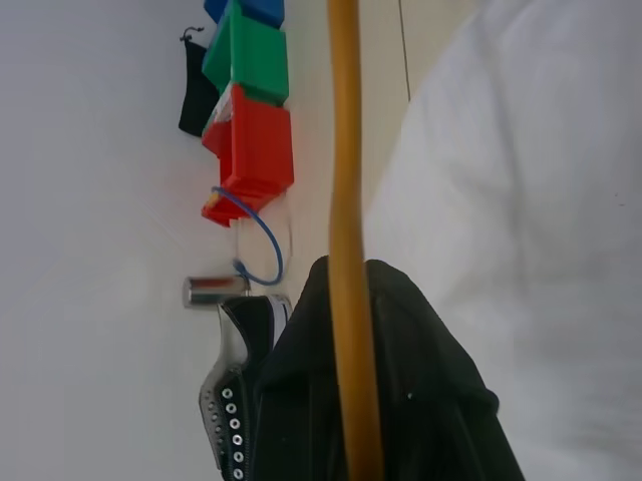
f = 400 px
Q: Say which is nearer to the lens: point 607,435 or point 200,284. Reply in plain English.
A: Should be point 607,435.
Q: Need depth of point 541,388 from the camera. Reply in plain English.
A: About 187 mm.
Q: how far away is point 541,388 from point 576,360
Reply in plain English.
A: About 23 mm, straight-line.
Q: So how far away from us is point 576,360 in this picture? Reply in plain English.
A: Somewhere near 173 mm.
Q: Point 548,67 closer than point 613,294? Answer yes or no.
A: no
Q: please estimate depth for point 612,95
Reply in plain English.
A: Looks like 167 mm.
